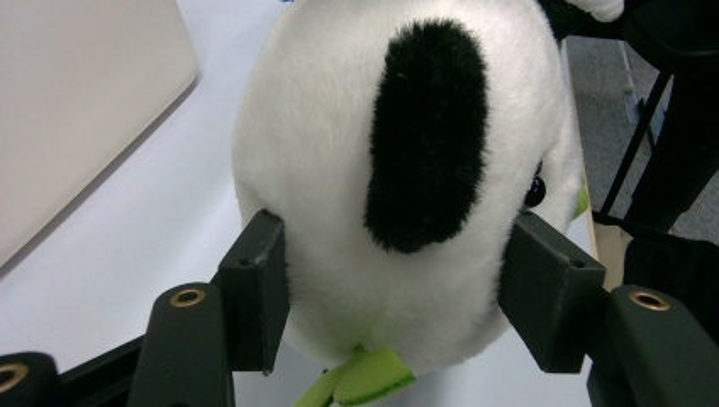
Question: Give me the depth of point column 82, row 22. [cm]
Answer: 21.3cm

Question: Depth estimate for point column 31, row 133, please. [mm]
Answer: 206mm

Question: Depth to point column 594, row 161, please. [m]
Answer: 1.117m

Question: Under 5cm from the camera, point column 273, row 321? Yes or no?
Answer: no

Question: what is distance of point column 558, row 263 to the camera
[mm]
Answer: 65mm

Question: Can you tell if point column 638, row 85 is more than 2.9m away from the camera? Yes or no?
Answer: no

